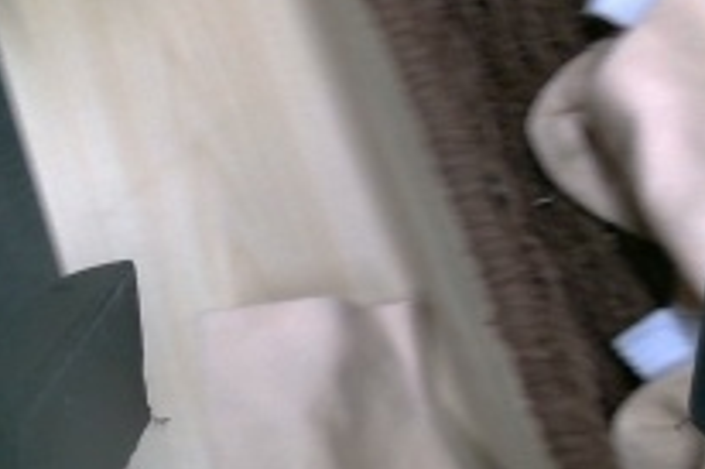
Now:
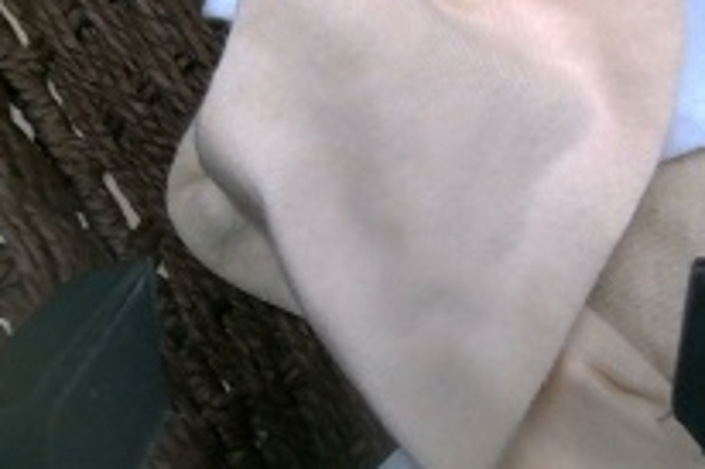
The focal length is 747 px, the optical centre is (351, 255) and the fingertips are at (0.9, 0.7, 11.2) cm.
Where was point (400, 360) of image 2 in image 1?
out of view
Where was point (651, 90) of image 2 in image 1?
out of view
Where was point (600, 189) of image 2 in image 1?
out of view
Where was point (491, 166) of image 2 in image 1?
out of view
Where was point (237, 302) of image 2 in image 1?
[554, 202]
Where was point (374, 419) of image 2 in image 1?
[665, 275]
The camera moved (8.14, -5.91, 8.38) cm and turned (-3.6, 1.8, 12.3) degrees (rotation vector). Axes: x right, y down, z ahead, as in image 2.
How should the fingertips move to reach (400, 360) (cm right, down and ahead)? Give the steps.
In image 1: out of view, so can't triangulate
Estimated depth: about 13.0 cm
Right of the camera = (x - centre x) * depth / focal length = (400 - 351) * 13.0 / 747 = 0.9 cm
Down from the camera = (y - centre y) * depth / focal length = (360 - 255) * 13.0 / 747 = 1.8 cm
From the fingertips = (right, down, depth) - fingertips = (0.9, 1.8, 13.0) - (0.9, 0.7, 11.2) = (0.0, 1.1, 1.8) cm
Between the fingers? maybe
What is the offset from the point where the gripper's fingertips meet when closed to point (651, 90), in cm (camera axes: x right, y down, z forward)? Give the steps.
In image 1: out of view, so can't triangulate
Estimated depth: about 13.1 cm
Right of the camera = (x - centre x) * depth / focal length = (651 - 351) * 13.1 / 747 = 5.3 cm
Down from the camera = (y - centre y) * depth / focal length = (90 - 255) * 13.1 / 747 = -2.9 cm
From the fingertips = (right, down, depth) - fingertips = (5.3, -2.9, 13.1) - (0.9, 0.7, 11.2) = (4.4, -3.6, 1.9) cm
Between the fingers? no
